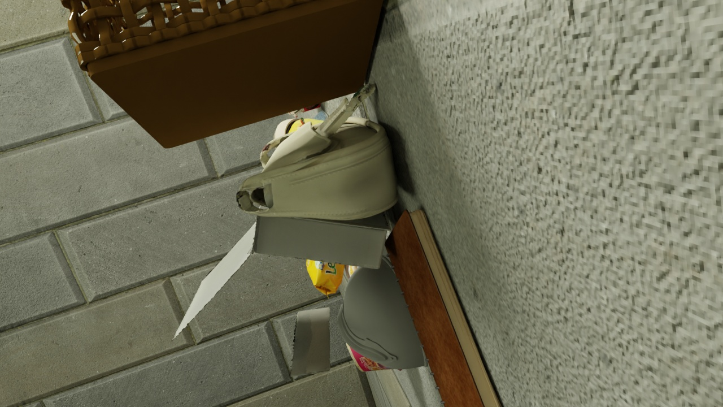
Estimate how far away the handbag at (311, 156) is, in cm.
63.8
